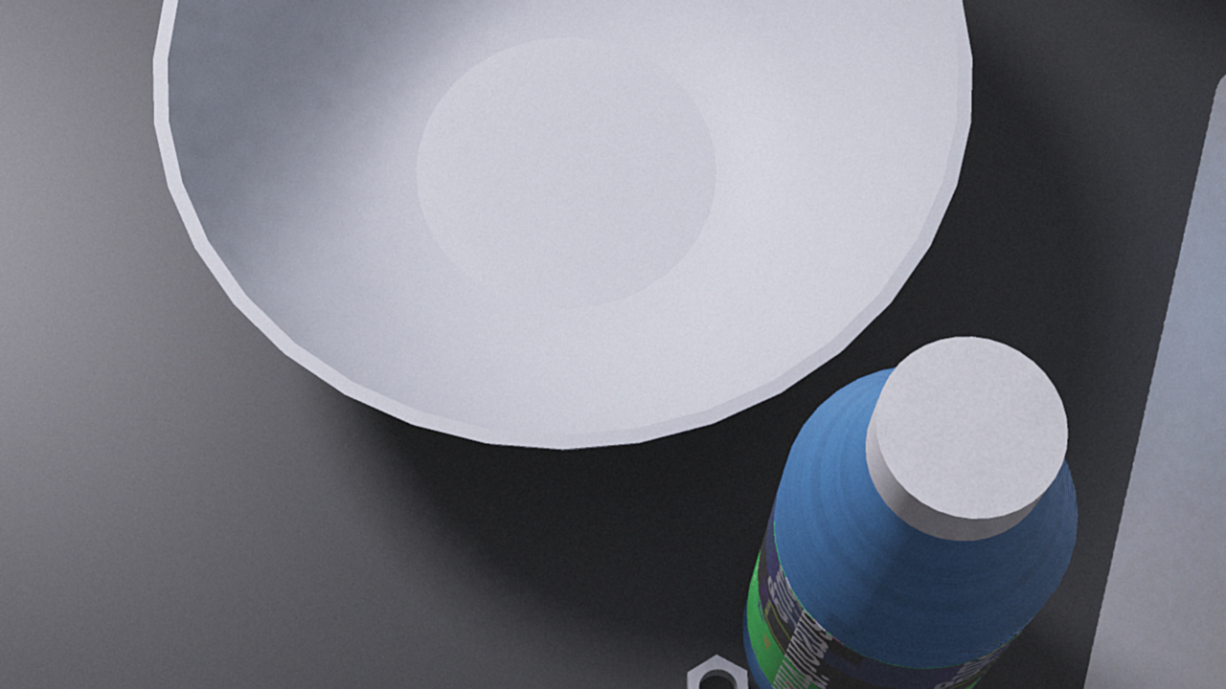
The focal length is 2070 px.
distance from the bottle at (915, 525) to the bowl at (561, 194)? (in cm)
Answer: 18.2 cm
Assess if the bowl at (561, 194) is at a larger distance from the camera than the bottle at (915, 525). Reply YES or NO.
Answer: YES
Estimate the true distance between the surface at (108, 185) and the surface at (660, 29). (in cm)
Answer: 13.8 cm
Need depth of the surface at (660, 29) from the camera. (in cm)
Answer: 50.4 cm
I need the actual distance from the surface at (864, 249) to the surface at (48, 227), not the on-screen one. (in cm)
Answer: 19.2 cm
Is the surface at (864, 249) less than 20 cm out from the lens? Reply YES or NO.
Answer: NO
Please give distance of the surface at (1189, 565) from the surface at (1147, 6). (in cm)
Answer: 14.3 cm
How far off is the surface at (108, 185) from whoever took this picture? (in cm)
Answer: 49.4 cm
